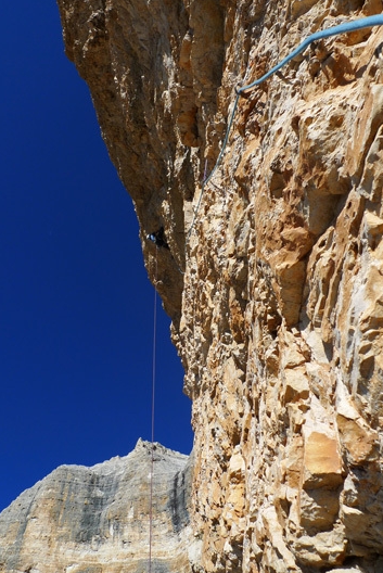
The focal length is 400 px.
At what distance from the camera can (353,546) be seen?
3.97m

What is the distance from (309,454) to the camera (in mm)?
4241

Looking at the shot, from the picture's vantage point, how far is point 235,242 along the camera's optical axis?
789cm

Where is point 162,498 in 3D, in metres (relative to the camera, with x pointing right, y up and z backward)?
(-1.82, -13.19, -24.76)

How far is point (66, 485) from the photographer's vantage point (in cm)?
2771

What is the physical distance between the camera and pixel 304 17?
5492 mm

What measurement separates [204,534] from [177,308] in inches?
398

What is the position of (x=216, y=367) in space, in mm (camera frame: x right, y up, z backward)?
(611, -1982, -9855)

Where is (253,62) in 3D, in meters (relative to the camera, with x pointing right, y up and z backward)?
(1.06, 3.82, -7.03)

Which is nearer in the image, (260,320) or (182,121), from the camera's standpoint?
(260,320)

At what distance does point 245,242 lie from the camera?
7.45m

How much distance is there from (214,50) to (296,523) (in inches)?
366

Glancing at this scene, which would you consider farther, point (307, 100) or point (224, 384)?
point (224, 384)

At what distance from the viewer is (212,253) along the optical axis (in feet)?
31.6

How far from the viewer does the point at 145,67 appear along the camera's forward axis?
41.9 ft

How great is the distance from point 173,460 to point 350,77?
3059 cm

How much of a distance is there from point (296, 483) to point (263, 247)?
10.5 ft

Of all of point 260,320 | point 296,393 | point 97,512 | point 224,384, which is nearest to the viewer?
point 296,393

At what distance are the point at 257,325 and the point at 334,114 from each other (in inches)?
131

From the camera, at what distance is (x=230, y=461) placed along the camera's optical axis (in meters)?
8.04

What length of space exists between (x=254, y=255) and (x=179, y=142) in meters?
6.58

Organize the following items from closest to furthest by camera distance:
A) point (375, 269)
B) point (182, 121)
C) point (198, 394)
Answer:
1. point (375, 269)
2. point (182, 121)
3. point (198, 394)

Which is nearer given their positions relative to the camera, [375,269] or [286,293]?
[375,269]
